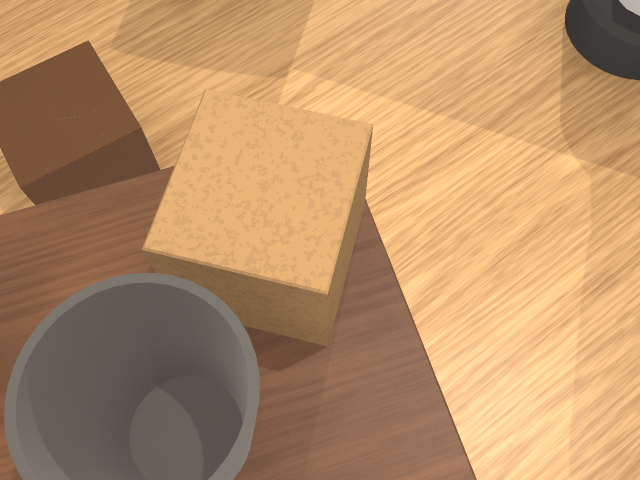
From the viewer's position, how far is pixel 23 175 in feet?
1.016

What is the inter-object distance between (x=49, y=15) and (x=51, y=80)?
0.119 meters

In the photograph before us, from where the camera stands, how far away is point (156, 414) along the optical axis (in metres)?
0.255

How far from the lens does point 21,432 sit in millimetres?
182

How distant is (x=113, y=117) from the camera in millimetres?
322

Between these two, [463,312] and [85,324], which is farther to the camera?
[463,312]

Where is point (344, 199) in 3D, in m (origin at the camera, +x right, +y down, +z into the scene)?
(0.008, -0.013, 0.224)

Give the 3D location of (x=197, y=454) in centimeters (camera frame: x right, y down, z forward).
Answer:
(-4.5, 7.8, 24.9)

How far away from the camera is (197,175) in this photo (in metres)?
0.228

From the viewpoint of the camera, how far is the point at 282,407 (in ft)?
0.852

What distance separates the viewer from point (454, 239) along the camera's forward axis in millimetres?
360

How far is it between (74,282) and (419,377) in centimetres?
14.5

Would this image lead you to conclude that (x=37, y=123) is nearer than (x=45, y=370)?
No

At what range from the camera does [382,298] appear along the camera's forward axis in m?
0.277

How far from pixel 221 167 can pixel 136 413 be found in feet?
0.326

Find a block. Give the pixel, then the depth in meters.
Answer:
[69, 128], 0.319 meters

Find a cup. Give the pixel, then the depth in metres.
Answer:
[134, 386], 0.247 metres

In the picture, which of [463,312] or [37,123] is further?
[463,312]

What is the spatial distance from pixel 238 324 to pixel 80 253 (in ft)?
0.407
